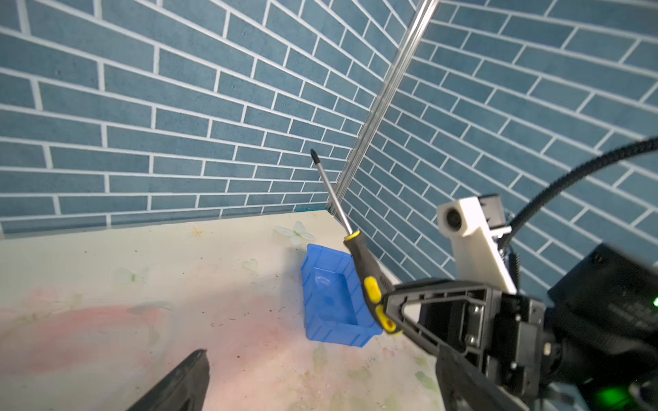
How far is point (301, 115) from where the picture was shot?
582 millimetres

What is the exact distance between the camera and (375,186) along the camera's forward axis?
78.7 cm

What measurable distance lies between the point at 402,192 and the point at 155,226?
0.646 metres

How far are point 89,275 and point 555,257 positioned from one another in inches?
33.89

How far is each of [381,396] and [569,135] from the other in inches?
23.82

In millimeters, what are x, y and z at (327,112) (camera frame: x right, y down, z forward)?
(10, -262, 632)

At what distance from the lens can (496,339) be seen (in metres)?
0.159

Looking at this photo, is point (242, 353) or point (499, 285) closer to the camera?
point (499, 285)

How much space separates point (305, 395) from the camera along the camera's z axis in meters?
0.338

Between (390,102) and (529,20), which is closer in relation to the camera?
(529,20)

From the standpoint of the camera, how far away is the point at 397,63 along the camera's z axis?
2.195ft

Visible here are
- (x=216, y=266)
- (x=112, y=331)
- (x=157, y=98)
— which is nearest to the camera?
(x=112, y=331)

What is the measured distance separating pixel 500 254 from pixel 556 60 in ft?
1.835

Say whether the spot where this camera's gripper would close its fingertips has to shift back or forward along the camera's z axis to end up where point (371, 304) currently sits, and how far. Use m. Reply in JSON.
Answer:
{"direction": "forward", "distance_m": 0.078}

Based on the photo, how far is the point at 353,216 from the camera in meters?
0.859

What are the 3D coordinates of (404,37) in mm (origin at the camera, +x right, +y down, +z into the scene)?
(227, -466, 644)

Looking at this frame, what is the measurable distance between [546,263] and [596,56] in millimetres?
391

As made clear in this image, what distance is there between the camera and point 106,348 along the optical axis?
0.915ft

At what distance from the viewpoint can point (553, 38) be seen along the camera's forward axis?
47.4cm

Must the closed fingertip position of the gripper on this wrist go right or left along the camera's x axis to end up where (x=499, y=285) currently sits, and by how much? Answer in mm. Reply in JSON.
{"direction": "right", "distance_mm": 135}

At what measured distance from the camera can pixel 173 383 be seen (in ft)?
0.240

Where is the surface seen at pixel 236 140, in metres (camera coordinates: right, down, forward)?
(-0.192, -0.154, 0.506)

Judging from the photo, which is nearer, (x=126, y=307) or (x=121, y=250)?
(x=126, y=307)

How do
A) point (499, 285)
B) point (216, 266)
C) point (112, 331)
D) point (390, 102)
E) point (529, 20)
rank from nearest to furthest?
point (499, 285), point (112, 331), point (216, 266), point (529, 20), point (390, 102)

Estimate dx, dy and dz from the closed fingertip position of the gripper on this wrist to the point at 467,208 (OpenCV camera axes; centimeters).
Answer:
(11.5, -5.5, 8.9)

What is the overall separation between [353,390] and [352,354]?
5.6 centimetres

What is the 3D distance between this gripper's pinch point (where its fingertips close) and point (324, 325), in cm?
29.8
